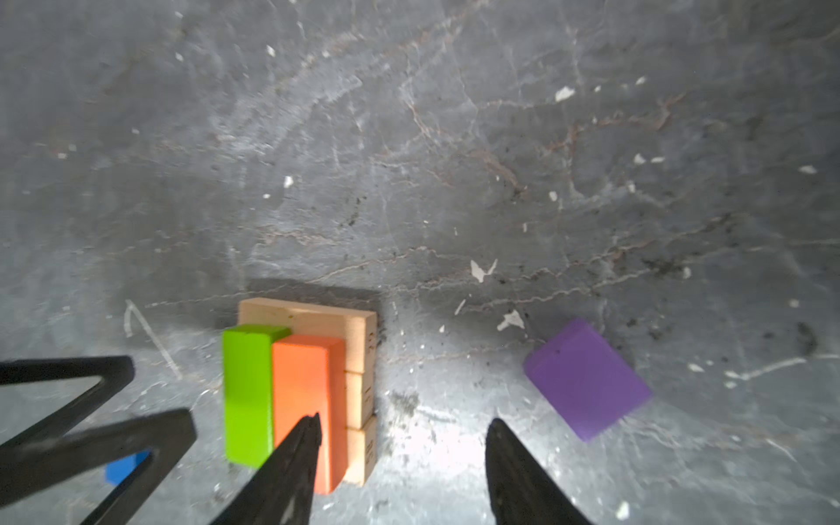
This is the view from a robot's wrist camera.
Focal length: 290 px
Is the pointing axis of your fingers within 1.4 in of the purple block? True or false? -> false
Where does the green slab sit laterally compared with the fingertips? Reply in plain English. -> Something like 2.8 in to the left.
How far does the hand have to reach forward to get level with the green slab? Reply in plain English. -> About 1.9 in, forward only.
